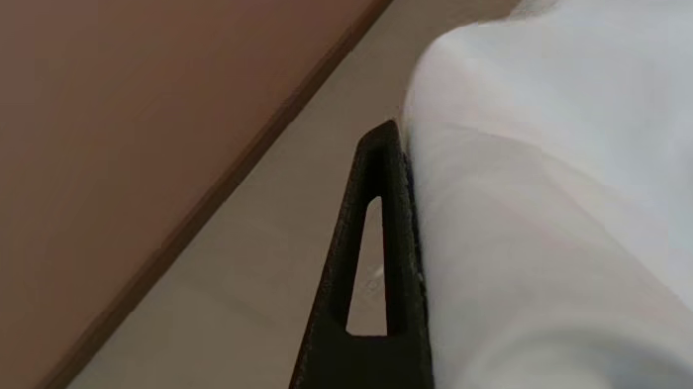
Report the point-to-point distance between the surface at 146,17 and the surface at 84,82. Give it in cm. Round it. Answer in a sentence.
The vector from the surface at 146,17 to the surface at 84,82 has a length of 13 cm.
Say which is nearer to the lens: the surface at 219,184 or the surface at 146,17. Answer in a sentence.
Of the two, the surface at 219,184 and the surface at 146,17, the one nearest the camera is the surface at 146,17.
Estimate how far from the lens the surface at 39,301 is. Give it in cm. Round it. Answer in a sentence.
The surface at 39,301 appears at a camera distance of 89 cm.
